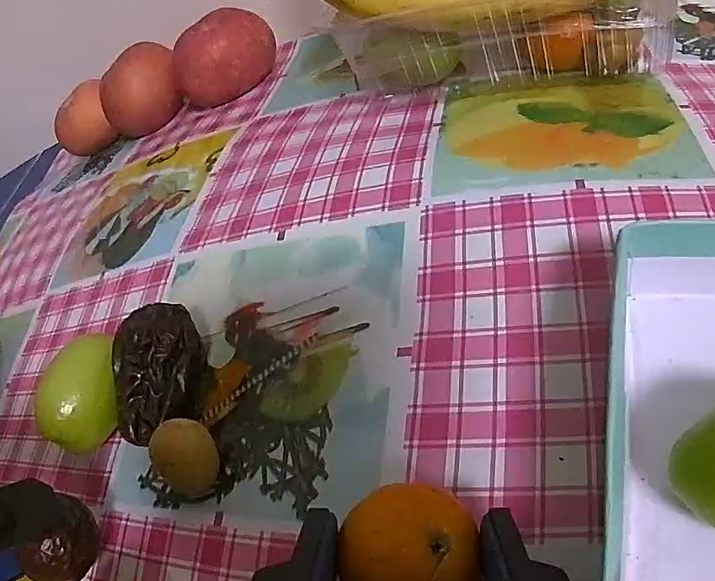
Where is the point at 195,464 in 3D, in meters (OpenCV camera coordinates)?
(-0.053, 0.054, 0.154)

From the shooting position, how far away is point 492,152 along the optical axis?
0.679 feet

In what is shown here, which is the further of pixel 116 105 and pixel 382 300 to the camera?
pixel 116 105

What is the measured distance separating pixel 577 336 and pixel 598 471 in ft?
0.14

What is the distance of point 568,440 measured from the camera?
129 millimetres

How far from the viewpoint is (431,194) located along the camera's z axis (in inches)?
7.96

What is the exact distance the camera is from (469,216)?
0.617ft

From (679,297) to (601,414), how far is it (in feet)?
0.15

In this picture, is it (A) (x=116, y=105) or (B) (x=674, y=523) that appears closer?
(B) (x=674, y=523)

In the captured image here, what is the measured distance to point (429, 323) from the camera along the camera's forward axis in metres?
0.17

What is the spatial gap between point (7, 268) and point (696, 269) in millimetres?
438

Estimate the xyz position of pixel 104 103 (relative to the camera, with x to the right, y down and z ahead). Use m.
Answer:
(-0.208, -0.162, 0.372)

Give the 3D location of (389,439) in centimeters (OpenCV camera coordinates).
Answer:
(0.9, 4.5, 15.0)

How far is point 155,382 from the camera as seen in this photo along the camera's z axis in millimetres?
174

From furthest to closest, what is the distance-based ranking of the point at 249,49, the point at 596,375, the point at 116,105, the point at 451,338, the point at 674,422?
1. the point at 116,105
2. the point at 249,49
3. the point at 451,338
4. the point at 596,375
5. the point at 674,422

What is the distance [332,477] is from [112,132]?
1.286 feet

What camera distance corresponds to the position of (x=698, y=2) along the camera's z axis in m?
0.26

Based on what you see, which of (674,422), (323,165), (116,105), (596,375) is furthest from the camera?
(116,105)

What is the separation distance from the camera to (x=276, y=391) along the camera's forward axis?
177mm

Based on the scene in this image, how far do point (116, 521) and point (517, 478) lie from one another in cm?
14.7

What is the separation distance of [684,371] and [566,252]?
57mm

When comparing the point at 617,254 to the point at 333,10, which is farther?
the point at 333,10

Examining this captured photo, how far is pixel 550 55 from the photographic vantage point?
227 millimetres
